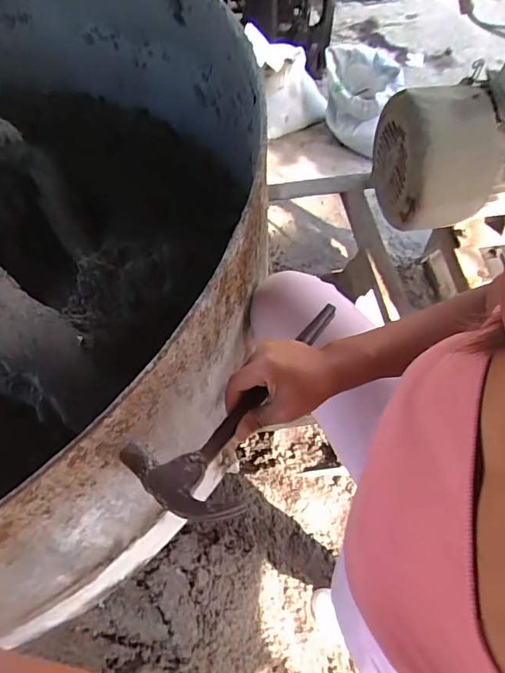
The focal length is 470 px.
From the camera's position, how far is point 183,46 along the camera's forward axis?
1014 millimetres

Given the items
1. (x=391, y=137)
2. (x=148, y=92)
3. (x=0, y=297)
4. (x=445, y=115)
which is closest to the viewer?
(x=0, y=297)

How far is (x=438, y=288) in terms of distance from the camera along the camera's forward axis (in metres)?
1.254

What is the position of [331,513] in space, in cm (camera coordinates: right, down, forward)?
(23.3, 51.8, 136.0)

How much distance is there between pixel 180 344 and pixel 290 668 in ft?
3.405

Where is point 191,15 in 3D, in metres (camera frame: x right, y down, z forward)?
(-0.115, -0.608, 0.891)

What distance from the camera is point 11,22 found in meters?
1.147

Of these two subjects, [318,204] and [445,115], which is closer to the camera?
[445,115]

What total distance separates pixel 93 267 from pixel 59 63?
844 mm

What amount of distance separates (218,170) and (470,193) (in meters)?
0.559

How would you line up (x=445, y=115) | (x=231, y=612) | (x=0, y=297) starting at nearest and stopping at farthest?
(x=0, y=297)
(x=445, y=115)
(x=231, y=612)

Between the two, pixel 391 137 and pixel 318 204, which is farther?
pixel 318 204

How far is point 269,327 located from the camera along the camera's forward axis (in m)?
0.662

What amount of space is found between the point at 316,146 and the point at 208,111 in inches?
50.96

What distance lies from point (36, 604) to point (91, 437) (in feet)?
1.143

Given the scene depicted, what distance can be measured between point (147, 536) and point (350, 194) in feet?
3.269

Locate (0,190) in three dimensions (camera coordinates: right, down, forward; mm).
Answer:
(-568, -330, 1059)

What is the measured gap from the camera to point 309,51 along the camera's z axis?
239.1cm

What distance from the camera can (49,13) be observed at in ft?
3.585

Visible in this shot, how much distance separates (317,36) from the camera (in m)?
2.353

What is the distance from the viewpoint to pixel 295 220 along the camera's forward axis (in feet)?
6.354

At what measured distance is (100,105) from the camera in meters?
1.266

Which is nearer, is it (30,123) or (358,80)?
(30,123)
